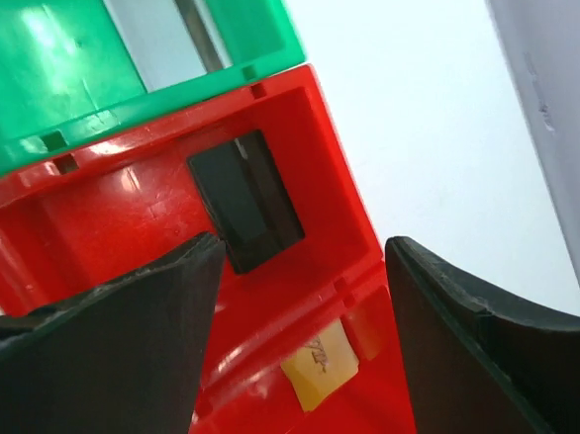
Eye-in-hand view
> need to line the fingers up with the black card at <244, 200>, which way, left or right? Reply in plain English.
Pretty sure it's left.
> How far must I translate sideways so my jaws align with the greyish credit card at <159, 14> (cm)? Reply in plain English.
Probably 9cm left.
> How far is the fingertip position from the pale label (cm)? Reply in plain English.
Distance is 18cm.
> Would a 5cm advance of the TCP along its approach vector fall short of the black card at <244, 200>? Write 1 for yes and 0 for no.
1
> The greyish credit card at <159, 14>: still ahead of the fingertips after they advance 10cm in the direction they face? Write 1 for yes and 0 for no.
1
